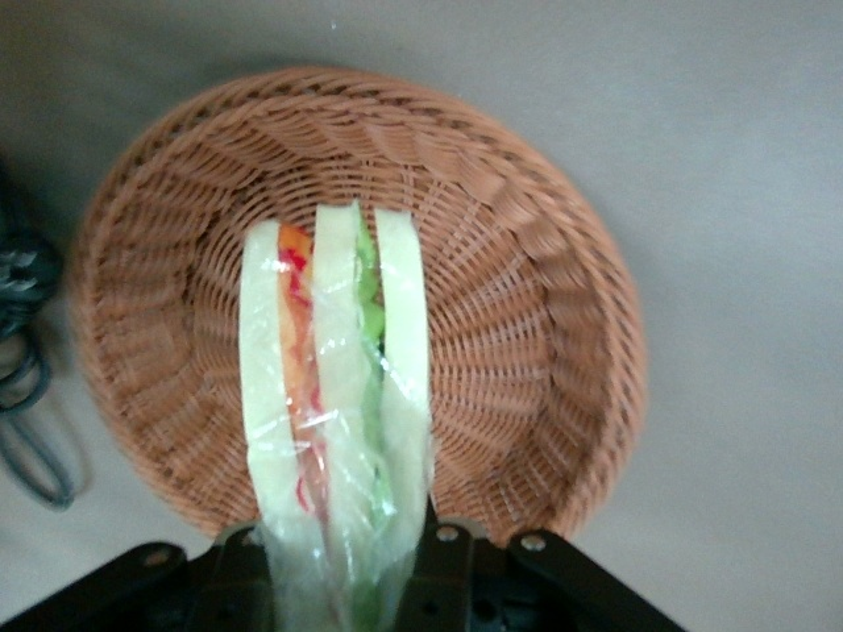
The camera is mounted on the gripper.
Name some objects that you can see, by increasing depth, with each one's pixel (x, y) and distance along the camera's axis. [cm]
- brown wicker basket: [538, 352]; 27.8 cm
- black coiled cable: [30, 267]; 29.4 cm

